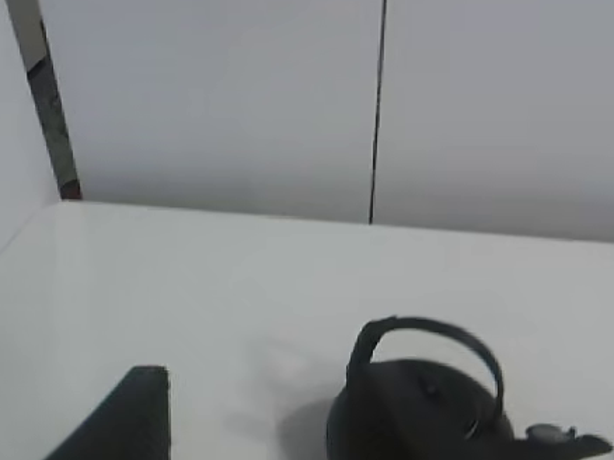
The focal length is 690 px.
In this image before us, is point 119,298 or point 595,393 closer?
point 595,393

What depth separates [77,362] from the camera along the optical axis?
24.95 inches

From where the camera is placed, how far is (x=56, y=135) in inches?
39.87

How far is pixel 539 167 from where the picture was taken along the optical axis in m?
0.846

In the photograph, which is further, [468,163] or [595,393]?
[468,163]

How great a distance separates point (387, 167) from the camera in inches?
34.48

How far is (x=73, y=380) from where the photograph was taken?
0.614 m

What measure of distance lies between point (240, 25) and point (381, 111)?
0.195m

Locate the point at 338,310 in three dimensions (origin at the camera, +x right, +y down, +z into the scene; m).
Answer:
(0.031, 0.081, 0.695)

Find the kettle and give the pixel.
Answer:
(426, 394)

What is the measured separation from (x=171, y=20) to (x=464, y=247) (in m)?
0.427

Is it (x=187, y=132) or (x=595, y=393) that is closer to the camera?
(x=595, y=393)

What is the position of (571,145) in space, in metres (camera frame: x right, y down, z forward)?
(0.302, -0.097, 0.825)

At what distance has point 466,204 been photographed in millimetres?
888

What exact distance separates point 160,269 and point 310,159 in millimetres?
253

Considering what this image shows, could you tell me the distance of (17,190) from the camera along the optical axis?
2.699 ft

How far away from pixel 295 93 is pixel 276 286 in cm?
25.2

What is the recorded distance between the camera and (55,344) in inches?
25.70
